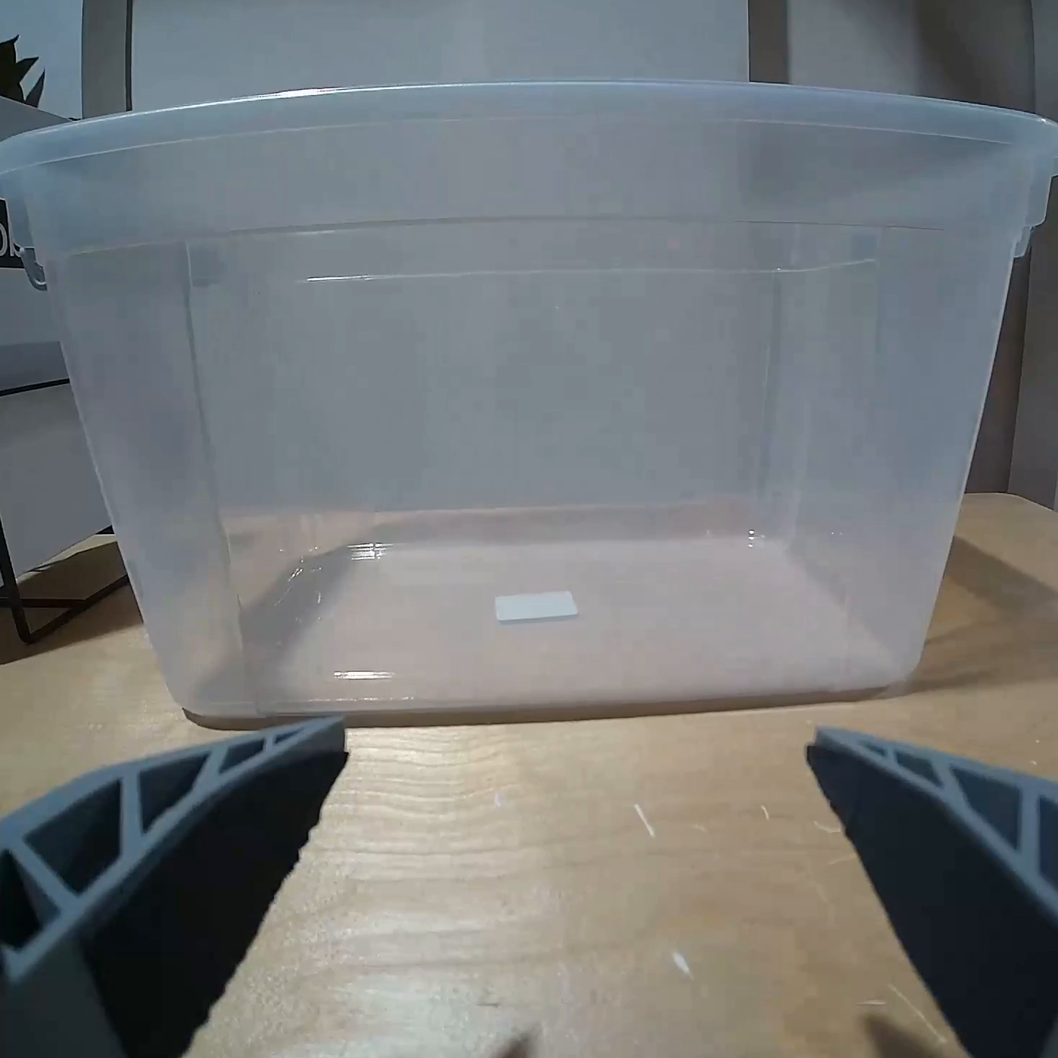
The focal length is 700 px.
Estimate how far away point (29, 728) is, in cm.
28.0
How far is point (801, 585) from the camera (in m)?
0.28
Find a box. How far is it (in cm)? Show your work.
Position in the image: (513, 420)
Edge pixels: (522, 81), (557, 716)
Span in the image = sqrt((557 - 522)^2 + (716 - 81)^2) = 636 px
Real span: about 23.0 cm
Distance = focal length * real span / span in the image = 700 * 23.0 / 636 = 25.3 cm
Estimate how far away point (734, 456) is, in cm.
25.7
